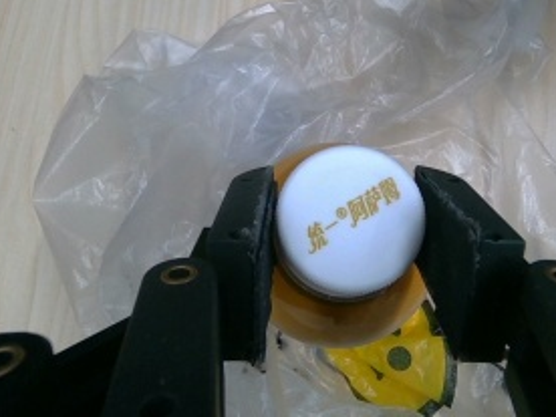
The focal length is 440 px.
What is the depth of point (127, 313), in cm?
16.0
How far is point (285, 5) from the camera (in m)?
0.25
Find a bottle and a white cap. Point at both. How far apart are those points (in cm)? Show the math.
Bottle: at (349, 291), depth ~ 8.9 cm
White cap: at (349, 206), depth ~ 9.2 cm
Difference in the image plane ~ 1.7 cm
Depth difference = 9.2 - 8.9 = 0.3 cm
Distance = sqrt(difference in the image plane**2 + depth difference**2) = sqrt(1.7**2 + 0.3**2) = 1.7 cm
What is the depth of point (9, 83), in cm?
27.5
